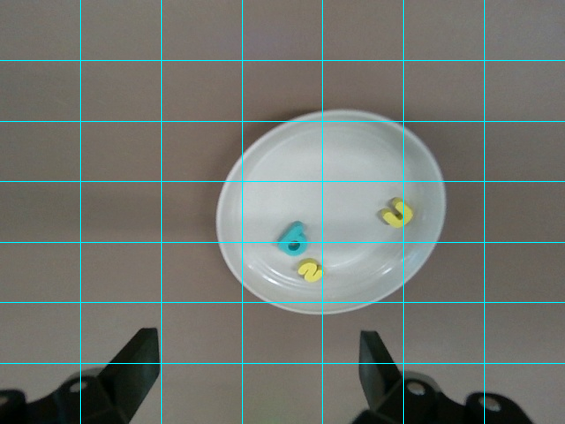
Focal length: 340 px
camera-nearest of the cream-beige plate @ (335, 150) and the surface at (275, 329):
The cream-beige plate @ (335, 150).
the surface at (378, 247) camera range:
333 millimeters.
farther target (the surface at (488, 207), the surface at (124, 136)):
The surface at (488, 207).
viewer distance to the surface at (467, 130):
292 millimeters.
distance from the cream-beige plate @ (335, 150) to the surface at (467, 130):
116 millimeters.
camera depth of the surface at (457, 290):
369 millimeters.
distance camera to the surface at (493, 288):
370 millimeters.
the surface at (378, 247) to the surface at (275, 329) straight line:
148 millimeters.
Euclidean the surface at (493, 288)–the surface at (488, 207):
104 millimeters.
